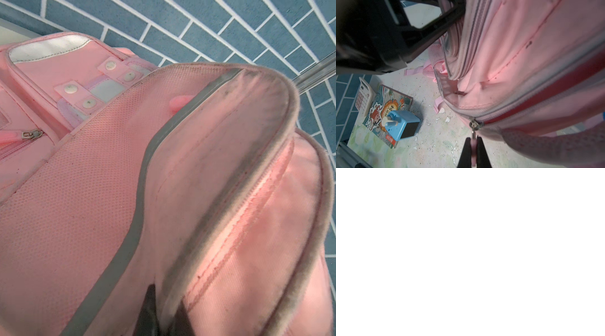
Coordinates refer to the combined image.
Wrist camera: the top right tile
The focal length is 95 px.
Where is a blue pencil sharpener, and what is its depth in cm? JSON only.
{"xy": [402, 124], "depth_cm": 26.2}
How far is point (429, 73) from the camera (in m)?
0.350
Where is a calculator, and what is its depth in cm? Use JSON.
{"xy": [364, 96], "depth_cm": 44.0}
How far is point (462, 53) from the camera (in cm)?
9.4
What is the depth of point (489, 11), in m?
0.069
